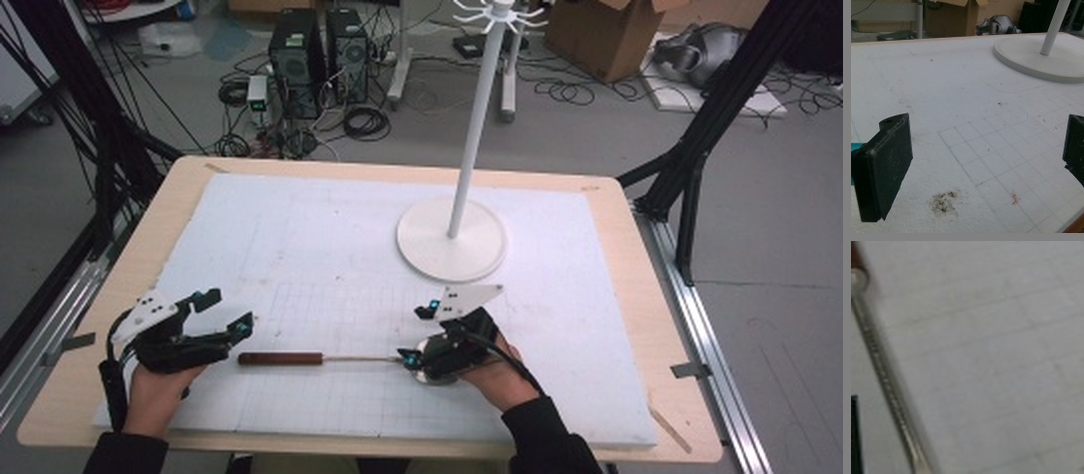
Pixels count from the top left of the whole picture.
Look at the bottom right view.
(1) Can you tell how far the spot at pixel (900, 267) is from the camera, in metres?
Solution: About 0.24 metres from the camera.
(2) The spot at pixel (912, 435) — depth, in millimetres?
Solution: Around 176 millimetres.
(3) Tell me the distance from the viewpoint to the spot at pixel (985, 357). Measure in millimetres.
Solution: 202 millimetres, roughly.
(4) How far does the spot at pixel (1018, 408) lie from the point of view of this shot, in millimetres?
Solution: Looks like 184 millimetres.
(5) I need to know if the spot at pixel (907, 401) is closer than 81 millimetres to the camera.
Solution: no
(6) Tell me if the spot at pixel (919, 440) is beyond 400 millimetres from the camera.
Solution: no
